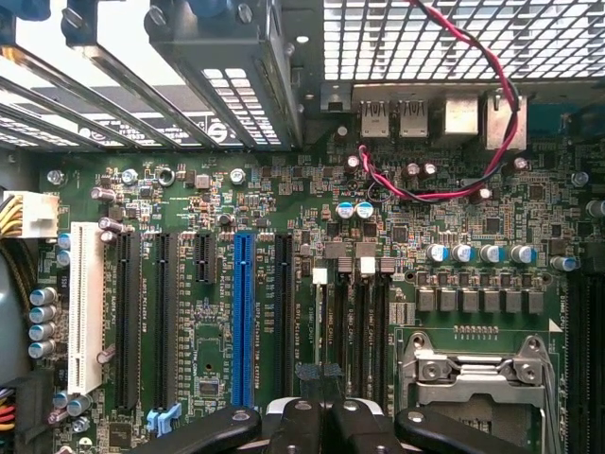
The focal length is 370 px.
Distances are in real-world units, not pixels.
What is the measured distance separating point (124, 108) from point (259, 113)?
0.049m

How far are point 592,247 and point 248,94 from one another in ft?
0.584

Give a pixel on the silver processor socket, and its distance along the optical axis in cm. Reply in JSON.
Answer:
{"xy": [483, 370], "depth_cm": 17.9}

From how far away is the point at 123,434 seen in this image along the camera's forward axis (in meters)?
0.195

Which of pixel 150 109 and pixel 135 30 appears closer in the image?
pixel 135 30

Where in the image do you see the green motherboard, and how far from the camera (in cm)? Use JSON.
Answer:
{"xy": [189, 189], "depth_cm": 19.6}

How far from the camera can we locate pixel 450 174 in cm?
18.7

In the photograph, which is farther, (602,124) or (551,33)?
(602,124)

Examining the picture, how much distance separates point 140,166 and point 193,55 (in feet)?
0.404

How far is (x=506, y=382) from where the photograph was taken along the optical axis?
0.578 ft

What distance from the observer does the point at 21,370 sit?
198 mm

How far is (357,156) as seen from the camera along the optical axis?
19.0cm

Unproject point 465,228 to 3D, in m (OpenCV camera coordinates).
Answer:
(0.082, -0.001, 0.186)

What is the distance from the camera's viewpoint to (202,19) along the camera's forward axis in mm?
83

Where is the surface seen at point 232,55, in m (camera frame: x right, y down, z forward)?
(-0.017, -0.043, 0.091)

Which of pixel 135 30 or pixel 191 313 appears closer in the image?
pixel 135 30

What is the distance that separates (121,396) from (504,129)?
22.1 centimetres

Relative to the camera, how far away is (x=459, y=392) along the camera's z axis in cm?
17.7

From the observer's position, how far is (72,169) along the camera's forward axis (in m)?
0.200
